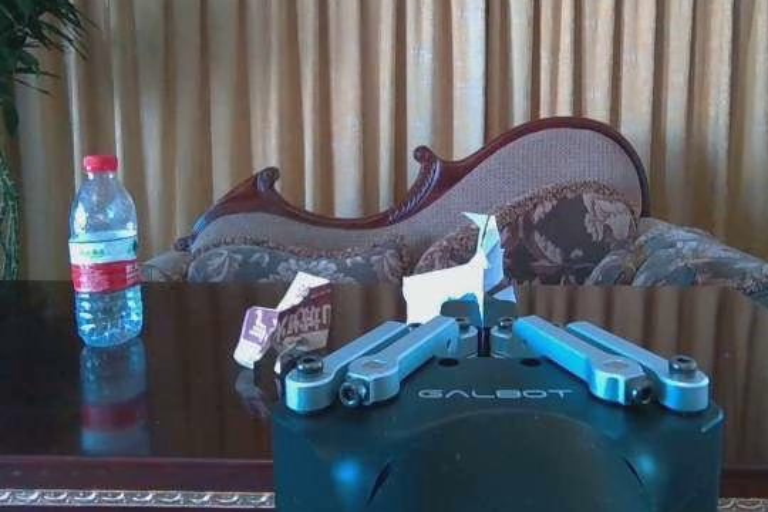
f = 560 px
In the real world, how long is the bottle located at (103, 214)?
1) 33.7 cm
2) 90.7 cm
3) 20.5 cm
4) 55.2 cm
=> 3)
